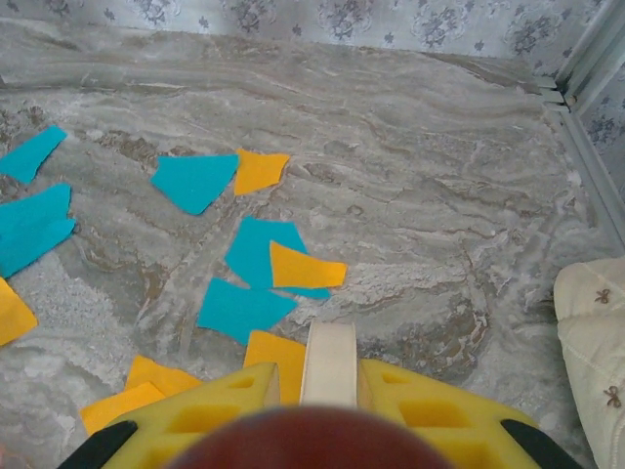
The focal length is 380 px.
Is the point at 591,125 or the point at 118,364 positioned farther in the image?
the point at 591,125

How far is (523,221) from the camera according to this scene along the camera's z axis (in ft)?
1.14

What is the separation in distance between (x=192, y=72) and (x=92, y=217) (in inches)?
8.39

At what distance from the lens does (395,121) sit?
412mm

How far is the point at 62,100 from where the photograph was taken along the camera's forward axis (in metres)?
0.40

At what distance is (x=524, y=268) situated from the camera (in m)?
0.32

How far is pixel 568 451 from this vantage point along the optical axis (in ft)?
0.81

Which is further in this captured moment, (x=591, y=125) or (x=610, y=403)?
(x=591, y=125)

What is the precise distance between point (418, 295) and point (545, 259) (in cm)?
12.3

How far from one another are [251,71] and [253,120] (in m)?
0.09

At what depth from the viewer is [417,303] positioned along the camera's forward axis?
29.7cm

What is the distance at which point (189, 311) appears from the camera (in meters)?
0.28

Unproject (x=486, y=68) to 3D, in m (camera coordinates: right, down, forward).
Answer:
(0.219, -0.210, 0.478)

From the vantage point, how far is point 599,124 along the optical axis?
1.507 ft

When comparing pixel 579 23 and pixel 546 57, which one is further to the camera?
pixel 546 57

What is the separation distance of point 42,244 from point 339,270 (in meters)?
0.24

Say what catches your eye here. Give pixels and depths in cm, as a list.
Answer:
- cream handle [330,363]: 9.0 cm

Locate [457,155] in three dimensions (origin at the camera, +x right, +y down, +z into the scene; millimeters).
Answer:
(147, -81, 390)
